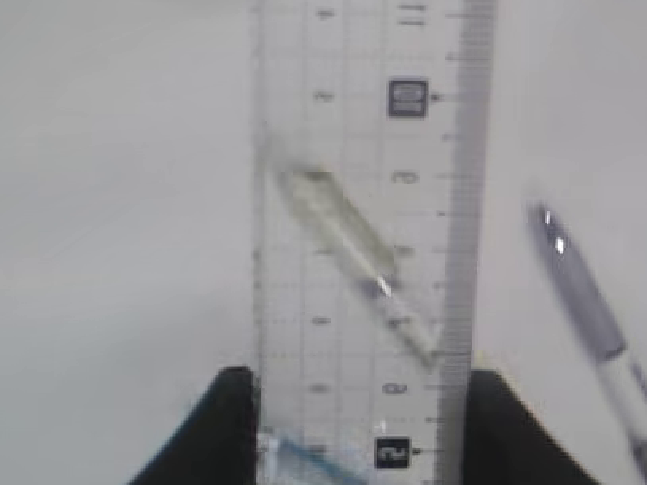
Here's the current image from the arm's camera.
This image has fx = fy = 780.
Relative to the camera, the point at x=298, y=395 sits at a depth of 5 inches.
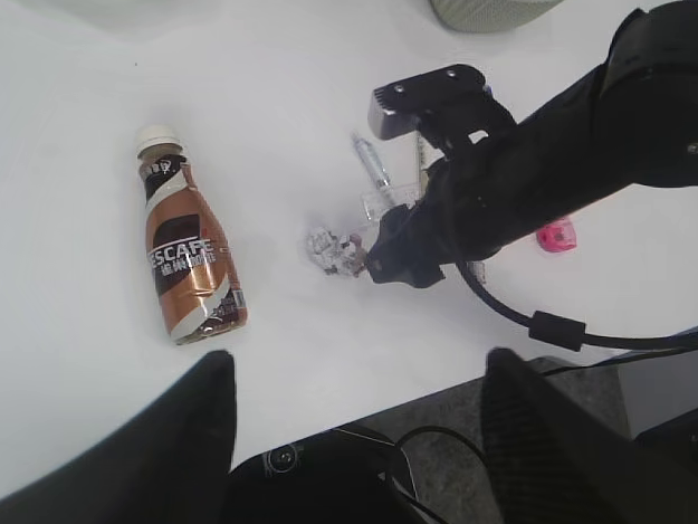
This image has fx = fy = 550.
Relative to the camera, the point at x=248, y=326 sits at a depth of 18 inches.
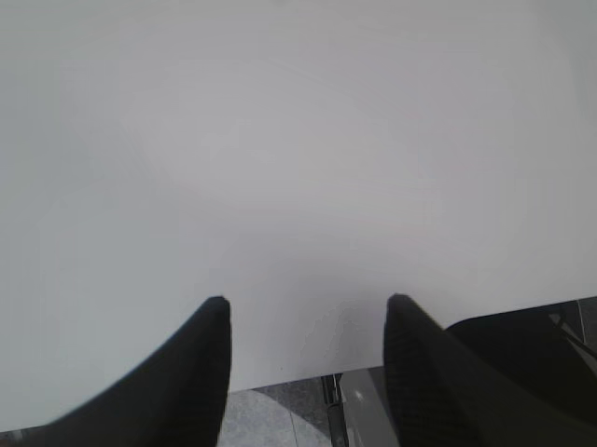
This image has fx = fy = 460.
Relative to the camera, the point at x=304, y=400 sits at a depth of 47 inches.
